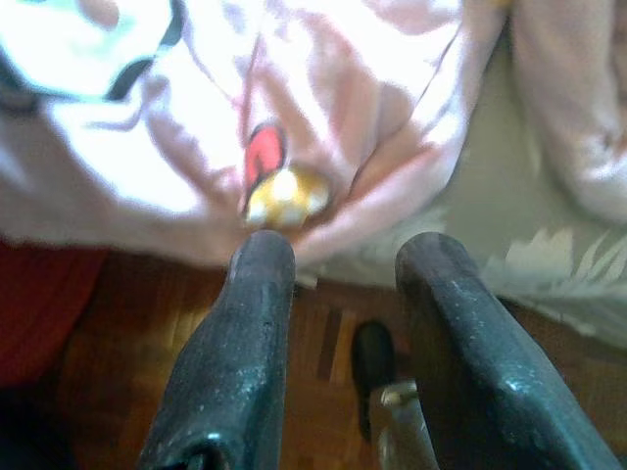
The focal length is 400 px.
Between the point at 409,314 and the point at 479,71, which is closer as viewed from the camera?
the point at 409,314

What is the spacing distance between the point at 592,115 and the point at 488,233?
9.8cm

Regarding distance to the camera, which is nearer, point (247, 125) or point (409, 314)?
point (409, 314)

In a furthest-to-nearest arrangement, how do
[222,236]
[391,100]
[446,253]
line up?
[222,236]
[391,100]
[446,253]

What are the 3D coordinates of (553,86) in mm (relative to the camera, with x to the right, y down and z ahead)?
(146, -91, 239)

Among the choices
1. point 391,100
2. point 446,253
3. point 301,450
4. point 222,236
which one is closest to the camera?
point 446,253

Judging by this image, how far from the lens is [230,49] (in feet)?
0.806

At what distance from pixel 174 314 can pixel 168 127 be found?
49.0 cm

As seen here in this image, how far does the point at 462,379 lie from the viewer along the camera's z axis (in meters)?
0.062

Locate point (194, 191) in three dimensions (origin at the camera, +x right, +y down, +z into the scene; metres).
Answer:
(-0.077, -0.027, 0.247)

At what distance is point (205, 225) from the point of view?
0.864ft

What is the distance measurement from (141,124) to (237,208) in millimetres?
77

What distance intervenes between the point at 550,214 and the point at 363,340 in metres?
0.432

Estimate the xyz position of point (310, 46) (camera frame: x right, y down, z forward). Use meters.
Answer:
(-0.004, -0.108, 0.224)

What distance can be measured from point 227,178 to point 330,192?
0.065m

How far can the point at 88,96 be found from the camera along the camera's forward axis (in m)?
0.228

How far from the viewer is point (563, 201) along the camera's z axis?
0.277m

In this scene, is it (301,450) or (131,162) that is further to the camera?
(301,450)

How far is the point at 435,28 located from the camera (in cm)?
21.2

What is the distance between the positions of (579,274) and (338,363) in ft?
1.453

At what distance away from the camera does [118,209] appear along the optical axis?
0.246 m

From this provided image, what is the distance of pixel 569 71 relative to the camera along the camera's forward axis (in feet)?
0.758

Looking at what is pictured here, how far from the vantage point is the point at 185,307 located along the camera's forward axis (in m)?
0.662
